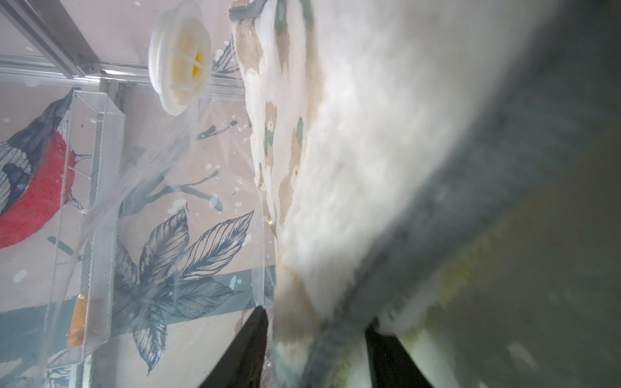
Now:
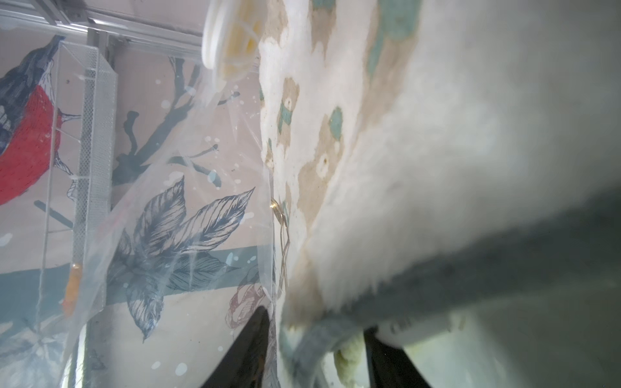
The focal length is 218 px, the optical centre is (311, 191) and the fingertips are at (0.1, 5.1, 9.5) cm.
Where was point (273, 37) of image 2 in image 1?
[253, 68]
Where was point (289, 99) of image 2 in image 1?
[270, 121]
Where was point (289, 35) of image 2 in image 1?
[265, 63]
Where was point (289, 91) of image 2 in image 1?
[270, 114]
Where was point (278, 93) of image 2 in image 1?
[262, 118]
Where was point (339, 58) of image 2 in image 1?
[294, 71]
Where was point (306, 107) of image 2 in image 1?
[281, 126]
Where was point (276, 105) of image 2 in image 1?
[261, 130]
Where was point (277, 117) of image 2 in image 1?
[263, 141]
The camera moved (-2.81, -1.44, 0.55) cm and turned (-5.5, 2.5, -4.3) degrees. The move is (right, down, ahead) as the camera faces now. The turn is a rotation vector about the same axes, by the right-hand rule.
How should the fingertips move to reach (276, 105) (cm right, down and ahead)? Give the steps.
Same point in image 1: (261, 130)
Lens distortion: small
With the camera's turn undone = (261, 130) rotated by (5.5, -2.5, 4.3) degrees = (255, 102)
Disparity in x = 255 - 276 = -21 px
Pixels from centre = 255 - 311 = -56 px
Depth = (focal length * move right - pixels from centre * move ahead) / disparity = (218 * (-2.81) - (-56) * 0.55) / (-21) = (-612.58 - (-30.8)) / (-21) = -581.78 / (-21) = 27.7 cm
Right of the camera: about -4.5 cm
Down from the camera: about -10.2 cm
From the fingertips = (right, down, depth) - fingertips = (-4.5, -10.2, 27.7) - (0.1, 5.1, 9.5) = (-4.6, -15.3, 18.2) cm
Would the fingertips close on that exact spot? no
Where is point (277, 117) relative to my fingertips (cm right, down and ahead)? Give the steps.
Same point in image 1: (263, 141)
Lens distortion: small
With the camera's turn undone = (263, 141) rotated by (5.5, -2.5, 4.3) degrees = (256, 114)
Disparity in x = 256 - 277 = -21 px
Pixels from centre = 256 - 311 = -55 px
Depth = (focal length * move right - pixels from centre * move ahead) / disparity = (218 * (-2.81) - (-55) * 0.55) / (-21) = (-612.58 - (-30.25)) / (-21) = -582.33 / (-21) = 27.7 cm
Right of the camera: about -4.4 cm
Down from the camera: about -8.8 cm
From the fingertips = (right, down, depth) - fingertips = (-4.4, -8.8, 27.7) - (0.1, 5.1, 9.5) = (-4.5, -13.9, 18.2) cm
Would the fingertips close on that exact spot? no
